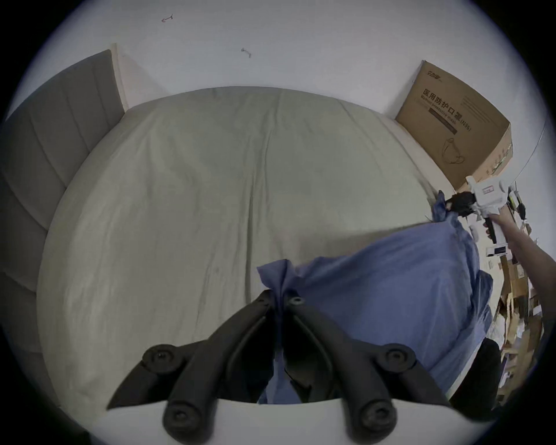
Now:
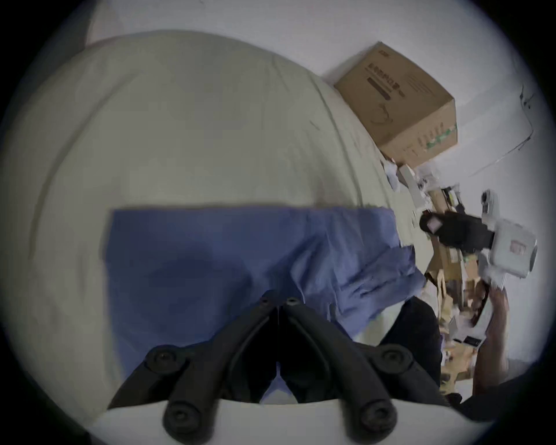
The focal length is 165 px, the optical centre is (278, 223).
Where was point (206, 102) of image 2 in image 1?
[368, 260]
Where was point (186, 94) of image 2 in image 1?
[346, 251]
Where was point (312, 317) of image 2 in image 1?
on the gripper
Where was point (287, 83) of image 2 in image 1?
[389, 165]
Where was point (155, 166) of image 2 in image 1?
hidden
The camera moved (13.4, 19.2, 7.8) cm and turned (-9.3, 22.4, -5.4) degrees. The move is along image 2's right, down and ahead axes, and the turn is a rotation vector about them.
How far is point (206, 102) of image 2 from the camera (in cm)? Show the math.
In image 1: (368, 260)
Lens distortion: too large to triangulate
Estimated depth ≈ 17.6 cm
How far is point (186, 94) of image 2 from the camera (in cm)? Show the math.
In image 1: (346, 251)
Lens distortion: too large to triangulate
Estimated depth ≈ 16.3 cm
